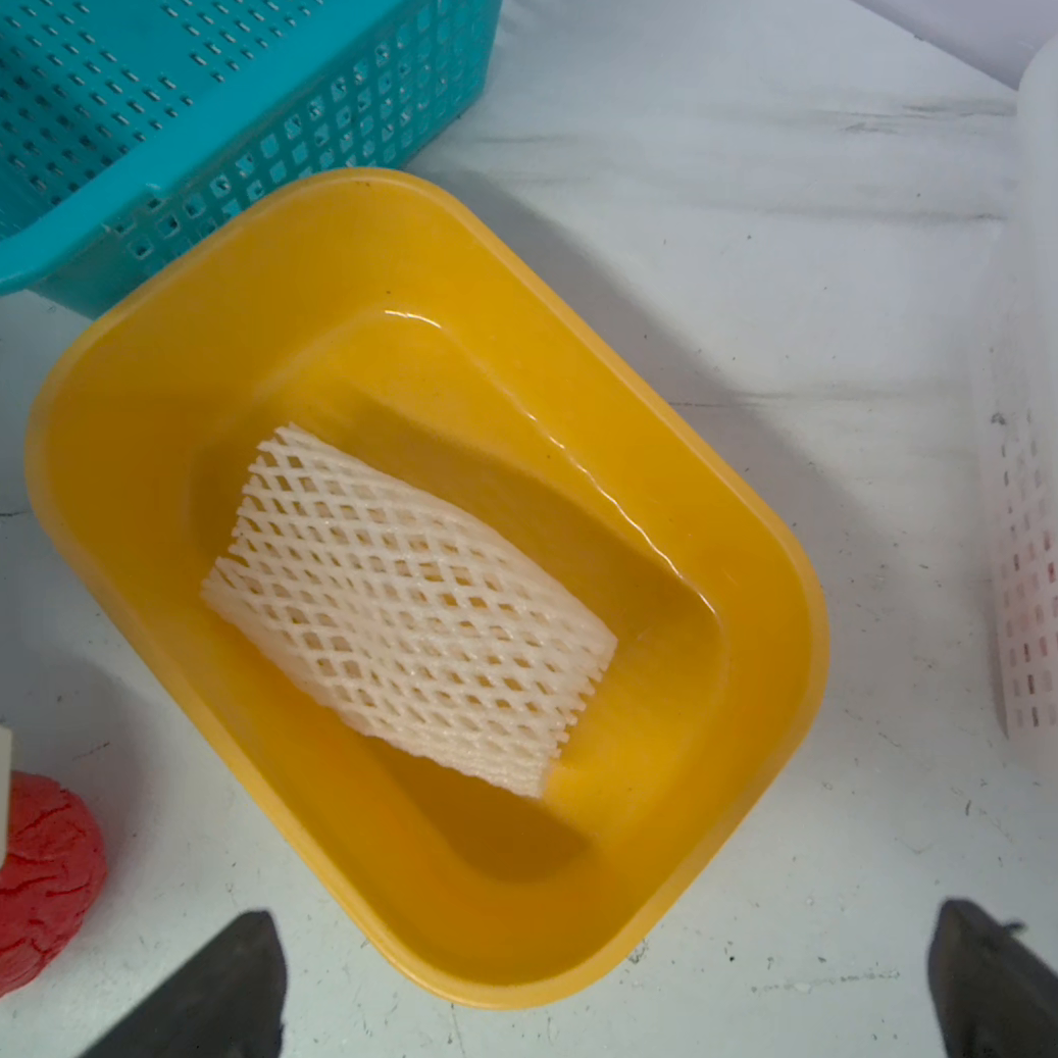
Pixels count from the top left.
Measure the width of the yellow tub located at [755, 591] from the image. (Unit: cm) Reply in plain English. For the yellow tub located at [755, 591], the width is 16.5 cm.
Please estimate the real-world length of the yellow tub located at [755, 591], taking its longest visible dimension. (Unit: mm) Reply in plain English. Measured along its longest side, the yellow tub located at [755, 591] is about 244 mm.
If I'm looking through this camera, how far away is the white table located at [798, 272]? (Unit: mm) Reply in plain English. The white table located at [798, 272] has a depth from the camera of 319 mm.
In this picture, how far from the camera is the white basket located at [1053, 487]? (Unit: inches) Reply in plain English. Along the camera's viewing axis, the white basket located at [1053, 487] is 7.5 in out.
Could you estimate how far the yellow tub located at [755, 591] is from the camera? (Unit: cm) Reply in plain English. The distance from the camera to the yellow tub located at [755, 591] is 23.9 cm.
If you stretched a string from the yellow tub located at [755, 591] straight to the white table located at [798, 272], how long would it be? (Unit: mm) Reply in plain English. The yellow tub located at [755, 591] and the white table located at [798, 272] are 161 mm apart.
